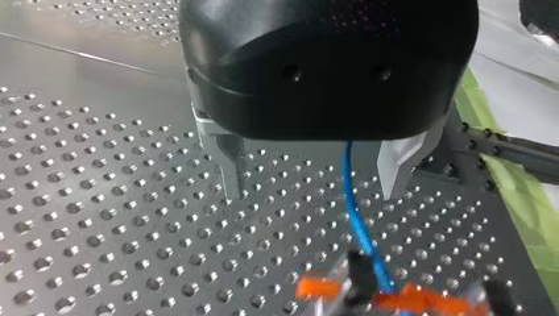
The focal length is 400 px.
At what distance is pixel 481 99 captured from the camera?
50.6 centimetres

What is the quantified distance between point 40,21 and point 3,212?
0.727 feet

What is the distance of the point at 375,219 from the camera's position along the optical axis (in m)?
0.310

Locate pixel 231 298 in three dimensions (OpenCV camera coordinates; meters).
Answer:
(-0.031, 0.075, 0.234)

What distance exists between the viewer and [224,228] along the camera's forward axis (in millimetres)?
267

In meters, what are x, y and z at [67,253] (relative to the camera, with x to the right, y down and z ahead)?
(-0.122, 0.047, 0.227)

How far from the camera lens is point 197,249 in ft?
0.821

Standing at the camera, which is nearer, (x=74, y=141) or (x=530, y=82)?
(x=74, y=141)

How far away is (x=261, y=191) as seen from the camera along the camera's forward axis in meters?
0.299

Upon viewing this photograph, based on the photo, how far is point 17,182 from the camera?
249 millimetres

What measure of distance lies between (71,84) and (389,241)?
0.279 meters

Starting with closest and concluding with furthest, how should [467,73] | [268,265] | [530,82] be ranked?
[268,265] < [467,73] < [530,82]

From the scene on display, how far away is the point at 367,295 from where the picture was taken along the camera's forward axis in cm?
6.5

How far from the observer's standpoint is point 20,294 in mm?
205

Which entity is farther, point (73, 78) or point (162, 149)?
point (73, 78)

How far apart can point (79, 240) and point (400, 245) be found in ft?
0.708

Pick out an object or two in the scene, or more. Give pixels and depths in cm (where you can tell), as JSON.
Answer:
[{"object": "black prong", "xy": [359, 273], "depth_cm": 6.6}, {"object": "table", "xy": [99, 217], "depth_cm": 24.8}, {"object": "orange-tabbed fork clip", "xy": [421, 299], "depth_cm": 7.3}, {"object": "blue cable", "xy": [356, 217]}]

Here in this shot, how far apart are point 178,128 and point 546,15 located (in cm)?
89.6
